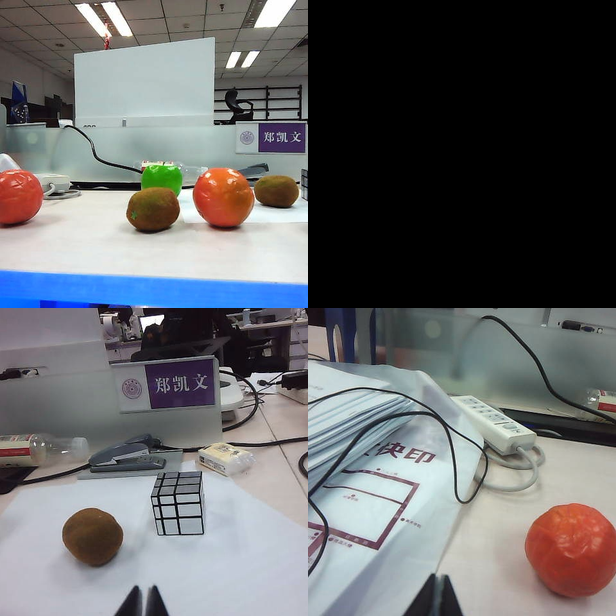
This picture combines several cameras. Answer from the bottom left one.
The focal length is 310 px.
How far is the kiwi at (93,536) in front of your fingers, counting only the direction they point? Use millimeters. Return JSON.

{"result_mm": 179}

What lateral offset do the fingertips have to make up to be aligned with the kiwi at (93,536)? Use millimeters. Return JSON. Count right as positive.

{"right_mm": -80}

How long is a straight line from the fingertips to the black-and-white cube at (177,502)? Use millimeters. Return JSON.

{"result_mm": 259}

